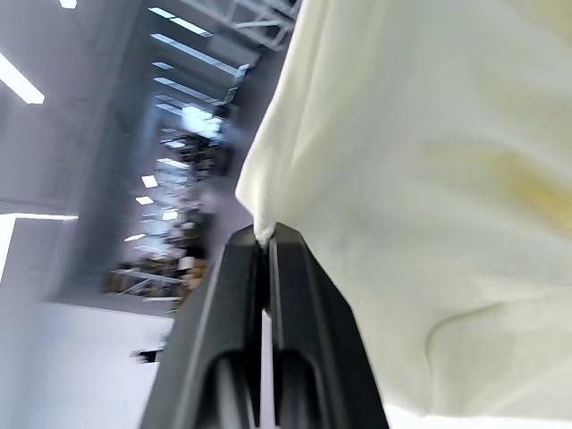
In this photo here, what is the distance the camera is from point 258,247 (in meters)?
0.07

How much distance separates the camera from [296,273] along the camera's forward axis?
6.7 centimetres

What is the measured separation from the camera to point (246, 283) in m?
0.06

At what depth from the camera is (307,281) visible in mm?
65

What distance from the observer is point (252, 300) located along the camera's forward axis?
0.06m

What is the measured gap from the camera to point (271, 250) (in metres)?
0.07

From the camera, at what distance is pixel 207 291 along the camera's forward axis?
0.06 metres

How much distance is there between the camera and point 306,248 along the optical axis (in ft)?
0.24

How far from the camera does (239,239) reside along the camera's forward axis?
76mm
